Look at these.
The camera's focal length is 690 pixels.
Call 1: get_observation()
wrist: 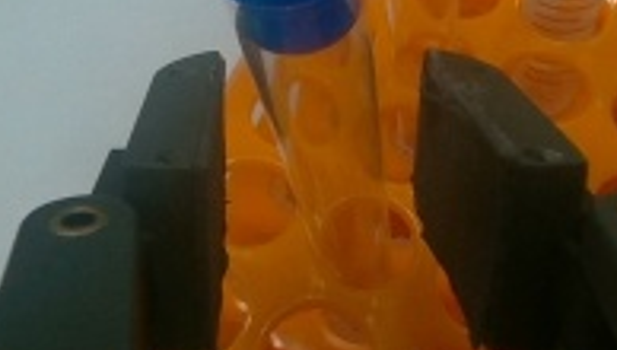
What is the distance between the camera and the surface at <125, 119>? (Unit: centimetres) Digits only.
20.4
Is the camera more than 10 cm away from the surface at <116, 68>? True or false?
true
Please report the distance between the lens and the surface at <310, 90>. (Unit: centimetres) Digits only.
6.9
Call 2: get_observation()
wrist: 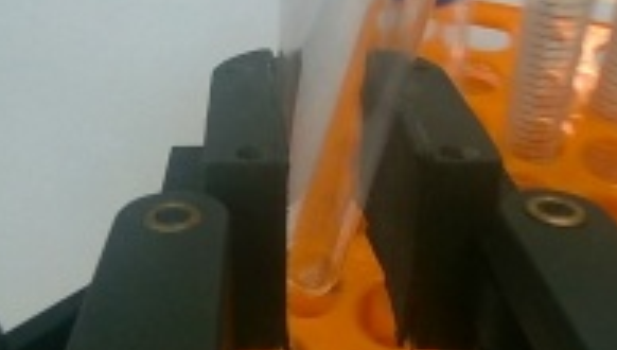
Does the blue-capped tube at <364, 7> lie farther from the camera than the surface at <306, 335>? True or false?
false
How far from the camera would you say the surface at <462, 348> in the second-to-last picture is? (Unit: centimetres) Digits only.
11.5
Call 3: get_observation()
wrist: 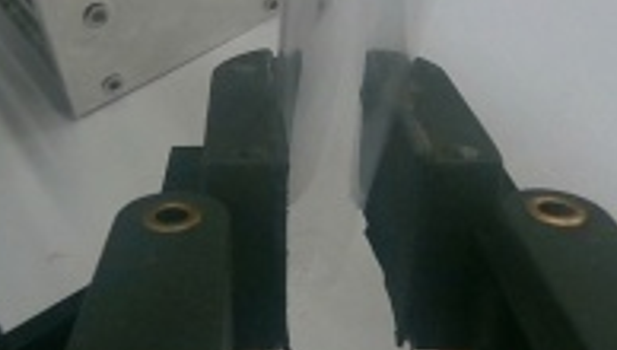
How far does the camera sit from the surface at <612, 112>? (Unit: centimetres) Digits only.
24.1
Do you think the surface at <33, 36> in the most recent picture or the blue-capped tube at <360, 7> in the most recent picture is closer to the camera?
blue-capped tube at <360, 7> in the most recent picture
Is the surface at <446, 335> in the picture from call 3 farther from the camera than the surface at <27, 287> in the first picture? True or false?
true
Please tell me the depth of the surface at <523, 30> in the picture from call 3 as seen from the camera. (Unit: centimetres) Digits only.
26.6
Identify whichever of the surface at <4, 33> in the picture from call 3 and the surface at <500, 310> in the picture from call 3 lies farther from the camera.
surface at <4, 33> in the picture from call 3
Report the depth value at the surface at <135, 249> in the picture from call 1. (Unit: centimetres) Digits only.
6.8
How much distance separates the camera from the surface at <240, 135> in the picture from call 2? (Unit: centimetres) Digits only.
8.1
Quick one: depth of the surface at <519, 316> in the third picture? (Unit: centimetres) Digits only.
7.0
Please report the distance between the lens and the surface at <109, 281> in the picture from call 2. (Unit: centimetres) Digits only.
6.3
